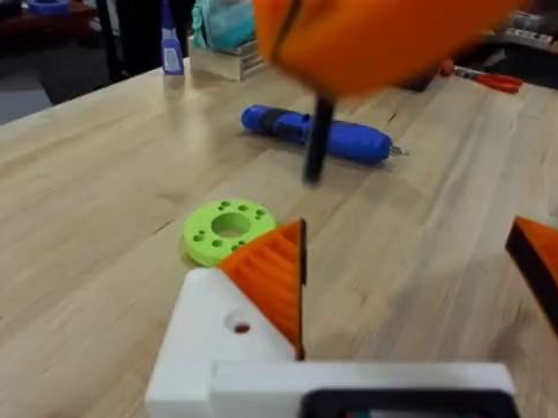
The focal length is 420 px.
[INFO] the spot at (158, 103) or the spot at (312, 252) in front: The spot at (312, 252).
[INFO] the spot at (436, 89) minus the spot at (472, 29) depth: 71.9cm.
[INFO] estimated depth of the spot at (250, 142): 59.0cm.
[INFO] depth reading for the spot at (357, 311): 36.1cm.
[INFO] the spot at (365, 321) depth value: 35.3cm.
